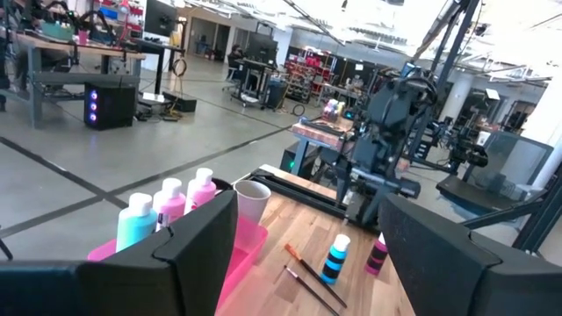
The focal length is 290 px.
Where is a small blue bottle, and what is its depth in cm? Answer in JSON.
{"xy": [137, 216], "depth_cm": 38.6}
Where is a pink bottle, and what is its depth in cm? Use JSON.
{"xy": [169, 201], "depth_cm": 44.4}
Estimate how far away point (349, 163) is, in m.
0.535
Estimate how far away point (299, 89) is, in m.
5.643
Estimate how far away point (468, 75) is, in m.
4.541
